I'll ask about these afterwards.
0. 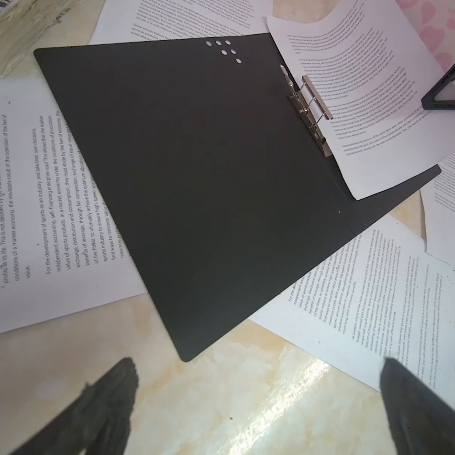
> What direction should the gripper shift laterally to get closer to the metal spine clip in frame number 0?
right
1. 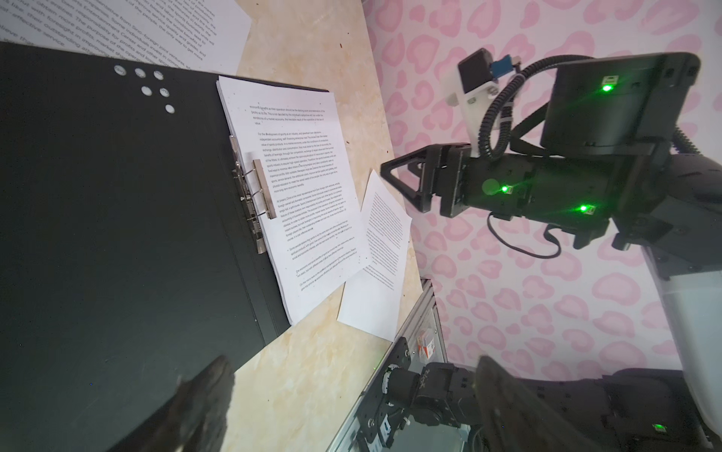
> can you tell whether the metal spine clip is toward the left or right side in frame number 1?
left
